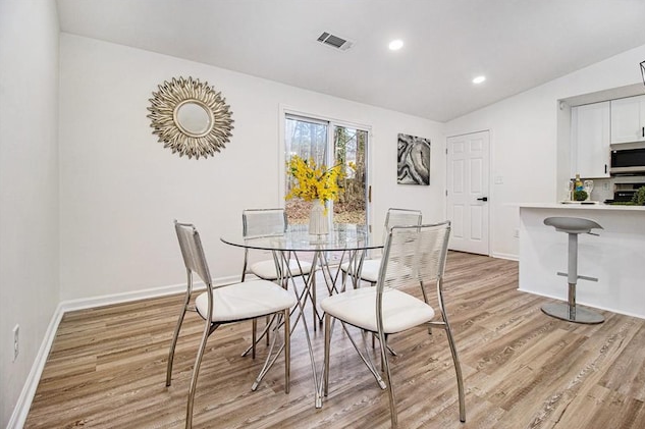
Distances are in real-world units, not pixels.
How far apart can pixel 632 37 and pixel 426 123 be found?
2.65 meters

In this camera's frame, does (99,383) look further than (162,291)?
No

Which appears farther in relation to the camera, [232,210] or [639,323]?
[232,210]

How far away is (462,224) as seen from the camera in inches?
222

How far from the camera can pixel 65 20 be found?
2548 millimetres

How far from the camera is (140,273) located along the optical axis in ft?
10.0

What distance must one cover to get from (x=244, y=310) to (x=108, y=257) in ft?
6.98

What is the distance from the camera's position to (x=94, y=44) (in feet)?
9.14

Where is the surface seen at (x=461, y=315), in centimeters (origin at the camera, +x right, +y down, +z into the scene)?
(117, 85, 267)

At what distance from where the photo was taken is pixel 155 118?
121 inches

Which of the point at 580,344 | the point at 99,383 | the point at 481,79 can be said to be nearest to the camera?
the point at 99,383

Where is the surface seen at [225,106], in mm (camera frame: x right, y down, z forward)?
(-1050, -1173, 3443)

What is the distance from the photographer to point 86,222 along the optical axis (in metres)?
2.81

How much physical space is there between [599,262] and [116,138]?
454 centimetres

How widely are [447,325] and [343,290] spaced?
2.36 feet

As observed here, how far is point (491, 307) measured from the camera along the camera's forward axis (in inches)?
113

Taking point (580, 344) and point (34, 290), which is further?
point (580, 344)

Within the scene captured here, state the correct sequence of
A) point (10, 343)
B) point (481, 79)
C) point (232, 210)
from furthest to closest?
point (481, 79) > point (232, 210) > point (10, 343)

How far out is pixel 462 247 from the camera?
223 inches

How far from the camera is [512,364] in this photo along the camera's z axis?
6.22 feet

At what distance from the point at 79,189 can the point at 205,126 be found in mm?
1253

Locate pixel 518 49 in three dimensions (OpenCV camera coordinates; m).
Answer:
(2.23, -1.88, 3.59)

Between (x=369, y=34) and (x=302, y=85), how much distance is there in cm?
112
